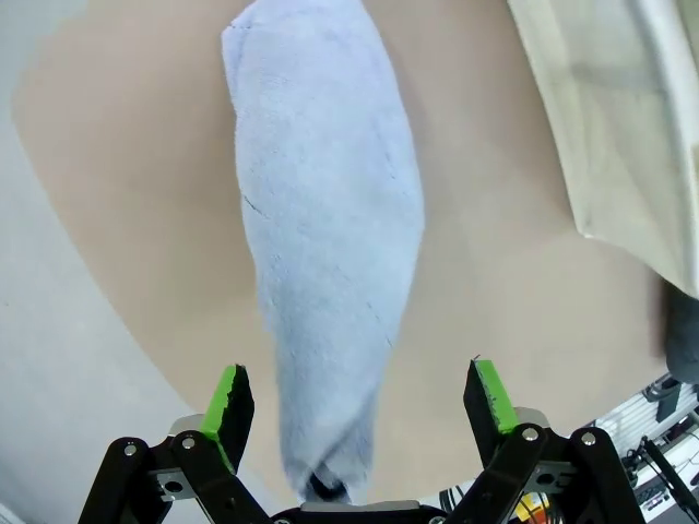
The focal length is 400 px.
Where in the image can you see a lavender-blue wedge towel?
(329,241)

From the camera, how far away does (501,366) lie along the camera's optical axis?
0.35 meters

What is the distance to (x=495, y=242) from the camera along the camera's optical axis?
0.29 meters

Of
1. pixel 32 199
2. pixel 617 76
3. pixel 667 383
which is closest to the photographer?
pixel 617 76

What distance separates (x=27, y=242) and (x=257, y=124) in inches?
57.28

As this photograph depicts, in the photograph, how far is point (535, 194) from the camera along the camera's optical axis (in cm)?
27.9

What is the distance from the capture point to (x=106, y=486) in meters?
0.07

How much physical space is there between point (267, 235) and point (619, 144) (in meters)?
0.21

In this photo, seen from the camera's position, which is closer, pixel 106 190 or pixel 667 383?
pixel 106 190

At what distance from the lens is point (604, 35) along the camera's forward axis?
6.00 inches

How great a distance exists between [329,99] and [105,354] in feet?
5.03

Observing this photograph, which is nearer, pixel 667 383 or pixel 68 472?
pixel 667 383

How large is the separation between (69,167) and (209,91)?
0.402 ft

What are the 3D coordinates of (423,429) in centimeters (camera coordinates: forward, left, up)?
(37.3, -7.6, -16.5)

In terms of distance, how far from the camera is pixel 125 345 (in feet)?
4.26

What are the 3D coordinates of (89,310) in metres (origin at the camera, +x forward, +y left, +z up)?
(1.224, 0.944, -0.161)

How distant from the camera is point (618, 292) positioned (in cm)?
32.9

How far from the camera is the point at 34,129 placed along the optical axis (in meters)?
0.22
